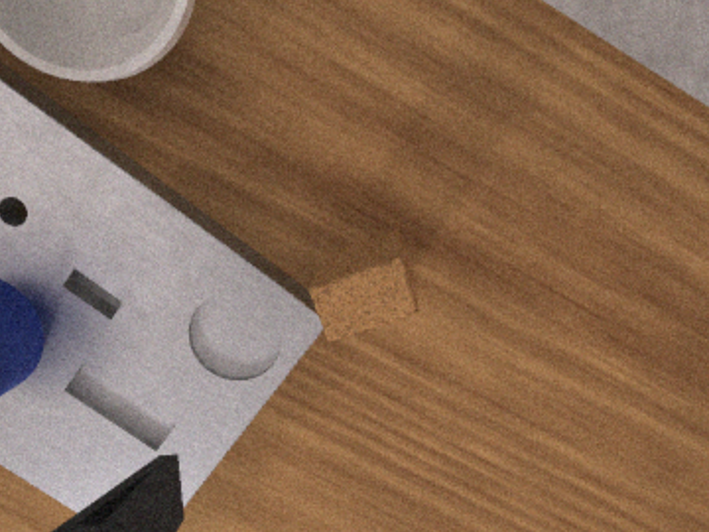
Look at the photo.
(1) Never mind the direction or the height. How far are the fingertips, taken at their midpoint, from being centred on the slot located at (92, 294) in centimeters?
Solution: 14 cm.
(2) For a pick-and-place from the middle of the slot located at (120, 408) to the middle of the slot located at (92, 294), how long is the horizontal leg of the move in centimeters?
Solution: 5 cm.
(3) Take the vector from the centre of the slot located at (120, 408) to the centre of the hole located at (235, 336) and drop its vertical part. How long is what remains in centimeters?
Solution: 6 cm.
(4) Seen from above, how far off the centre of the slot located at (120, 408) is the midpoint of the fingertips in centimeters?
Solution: 14 cm.
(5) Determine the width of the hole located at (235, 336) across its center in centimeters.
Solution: 4 cm.
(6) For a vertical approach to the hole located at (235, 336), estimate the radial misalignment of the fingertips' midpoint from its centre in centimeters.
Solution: 8 cm.
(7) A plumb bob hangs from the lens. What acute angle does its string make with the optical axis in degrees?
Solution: 11 deg.
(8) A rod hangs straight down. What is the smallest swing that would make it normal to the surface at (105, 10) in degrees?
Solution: 0 deg.
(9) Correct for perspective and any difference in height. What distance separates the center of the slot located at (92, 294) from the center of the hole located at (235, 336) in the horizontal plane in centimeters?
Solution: 6 cm.
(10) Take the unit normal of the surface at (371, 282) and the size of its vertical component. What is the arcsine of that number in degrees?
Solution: 89 deg.
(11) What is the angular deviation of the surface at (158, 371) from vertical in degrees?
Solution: 90 deg.
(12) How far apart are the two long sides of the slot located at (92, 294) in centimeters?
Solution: 1 cm.
